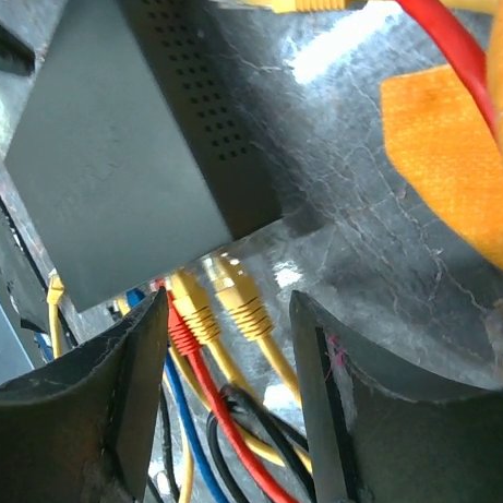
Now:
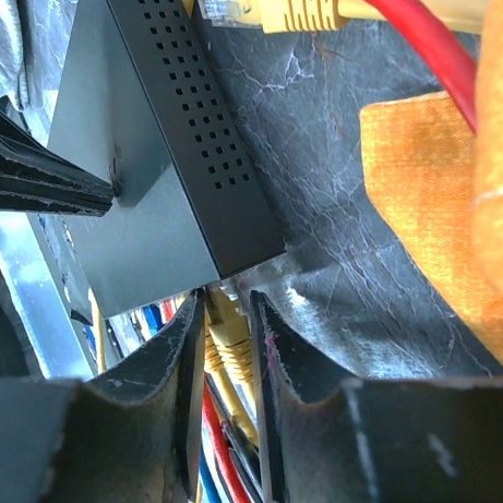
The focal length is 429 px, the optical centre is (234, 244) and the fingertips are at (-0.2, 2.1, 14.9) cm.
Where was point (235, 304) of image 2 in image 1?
[238, 268]
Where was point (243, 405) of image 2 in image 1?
[240, 368]
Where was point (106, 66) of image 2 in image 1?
[101, 50]
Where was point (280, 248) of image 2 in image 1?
[278, 214]
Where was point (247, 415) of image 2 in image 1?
[244, 378]
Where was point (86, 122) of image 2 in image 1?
[74, 108]
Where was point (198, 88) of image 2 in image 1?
[195, 70]
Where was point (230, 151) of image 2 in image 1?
[229, 127]
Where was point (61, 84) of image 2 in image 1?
[40, 72]
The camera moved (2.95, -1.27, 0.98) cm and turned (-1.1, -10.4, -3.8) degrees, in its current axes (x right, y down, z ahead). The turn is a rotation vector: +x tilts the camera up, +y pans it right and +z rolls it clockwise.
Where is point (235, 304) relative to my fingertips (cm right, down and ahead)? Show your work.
Same point in image 1: (238, 268)
Lens distortion: small
Without the rotation = (238, 268) rotated by (1.1, 10.4, 3.8) degrees = (315, 263)
Parallax in x = 315 - 235 = 80 px
Pixels from centre = 315 - 234 = 81 px
Depth = (focal length × move right - pixels from centre × move ahead) / parallax = (429 × 2.95 - 81 × 0.98) / 80 = (1265.55 - 79.38) / 80 = 1186.17 / 80 = 14.8 cm
Right of the camera = (x - centre x) × depth / focal length = (235 - 234) × 14.8 / 429 = 0.0 cm
Down from the camera = (y - centre y) × depth / focal length = (304 - 244) × 14.8 / 429 = 2.1 cm
From the fingertips = (right, down, depth) - fingertips = (0.0, 2.1, 14.8) - (-0.2, 2.1, 14.9) = (0.2, 0.0, -0.1) cm
Between the fingers? yes
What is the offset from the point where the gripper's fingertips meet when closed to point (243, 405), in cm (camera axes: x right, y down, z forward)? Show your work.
Same point in image 1: (240, 368)
Lens distortion: small
Without the rotation = (240, 368) rotated by (1.1, 10.4, 3.8) degrees = (310, 364)
Parallax in x = 310 - 243 = 67 px
Pixels from centre = 310 - 234 = 76 px
Depth = (focal length × move right - pixels from centre × move ahead) / parallax = (429 × 2.95 - 76 × 0.98) / 67 = (1265.55 - 74.48) / 67 = 1191.07 / 67 = 17.8 cm
Right of the camera = (x - centre x) × depth / focal length = (243 - 234) × 17.8 / 429 = 0.4 cm
Down from the camera = (y - centre y) × depth / focal length = (405 - 244) × 17.8 / 429 = 6.7 cm
From the fingertips = (right, down, depth) - fingertips = (0.4, 6.7, 17.8) - (-0.2, 2.1, 14.9) = (0.6, 4.6, 2.9) cm
Between the fingers? no
